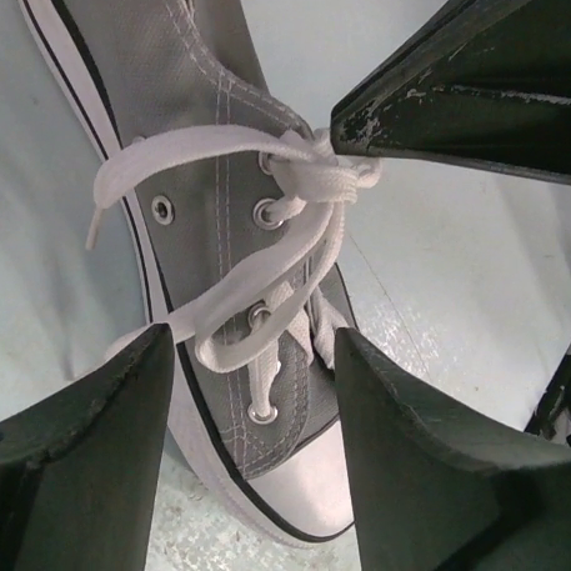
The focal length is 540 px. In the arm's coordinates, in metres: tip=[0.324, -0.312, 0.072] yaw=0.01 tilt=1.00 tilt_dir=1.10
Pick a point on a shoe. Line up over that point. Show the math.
Shoe: at (230, 183)
Spot straight below the gripper: (220, 329)
Error right in the picture ≈ -0.004 m
Error up in the picture ≈ 0.042 m
Picture right, in the arm's axes = (cos(yaw), sin(yaw)) = (cos(0.01), sin(0.01)) = (1.000, 0.010)
Picture up, in the arm's axes = (-sin(yaw), cos(yaw)) = (-0.010, 1.000)
Move = error right × picture right + error up × picture up = -0.004 × (1.000, 0.010) + 0.042 × (-0.010, 1.000) = (-0.004, 0.042) m
New position = tip + move = (0.324, -0.312) + (-0.004, 0.042) = (0.320, -0.270) m
Length of the move = √((-0.004)² + 0.042²) = 0.042 m
Lined up already (within 0.02 m)? 0.042 ≥ 0.02, so no
